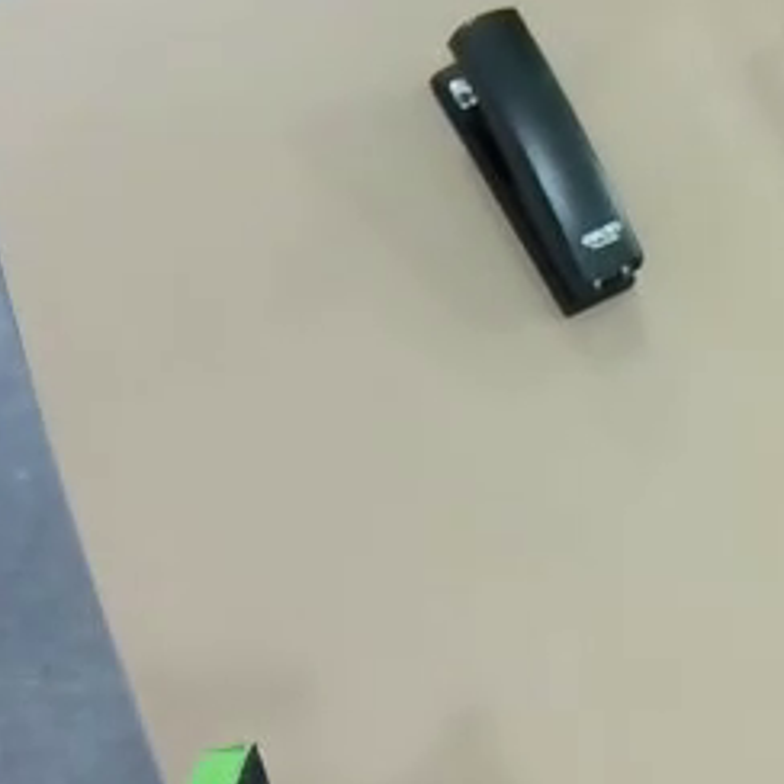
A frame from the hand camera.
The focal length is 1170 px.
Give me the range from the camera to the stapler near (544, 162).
Around 426 millimetres.
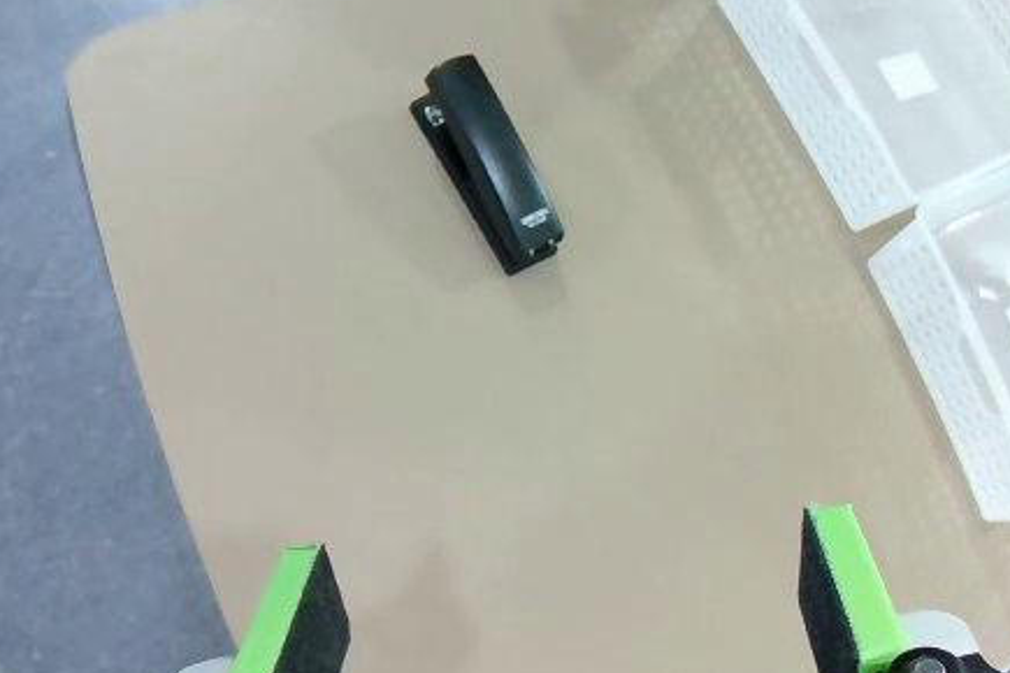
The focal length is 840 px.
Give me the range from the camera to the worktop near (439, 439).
Around 435 millimetres.
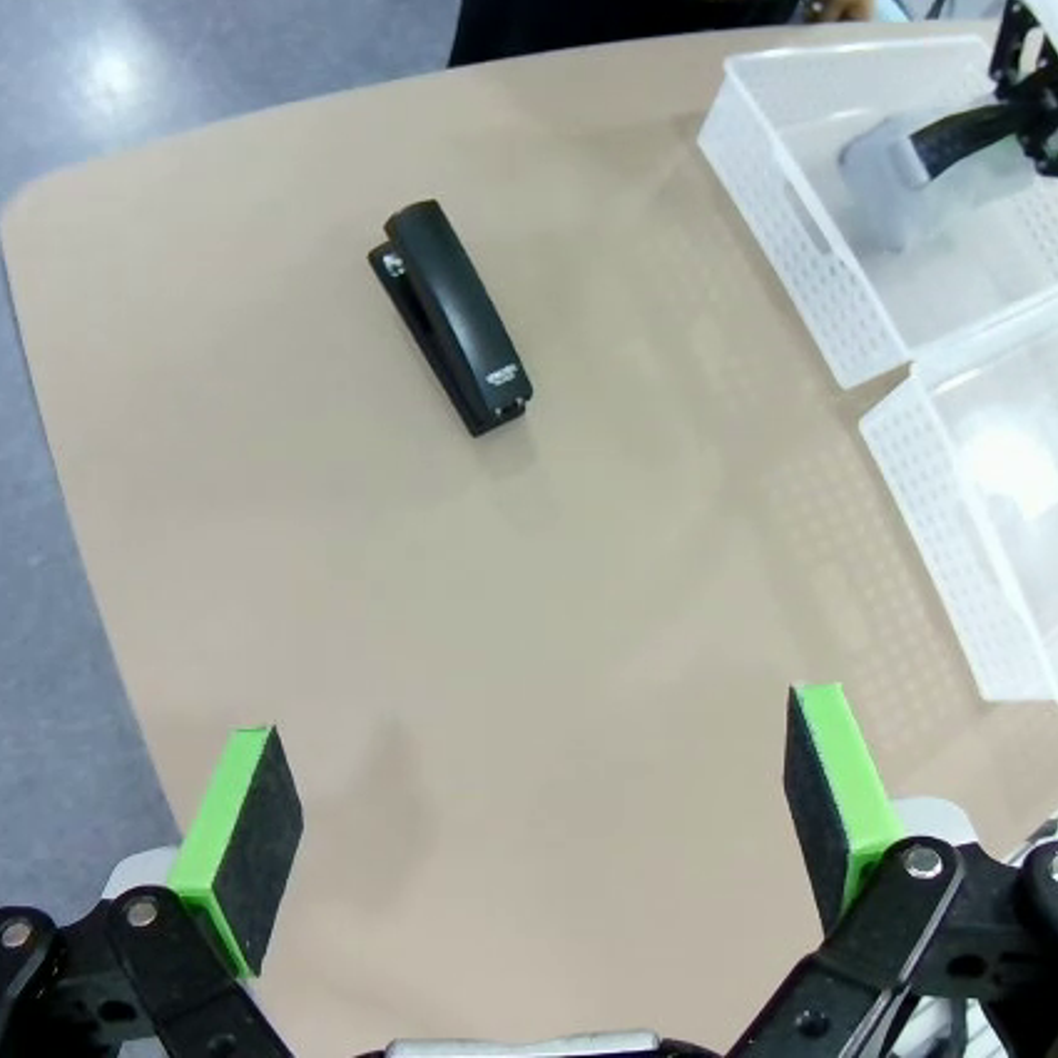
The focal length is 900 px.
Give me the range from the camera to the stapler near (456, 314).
Around 434 millimetres.
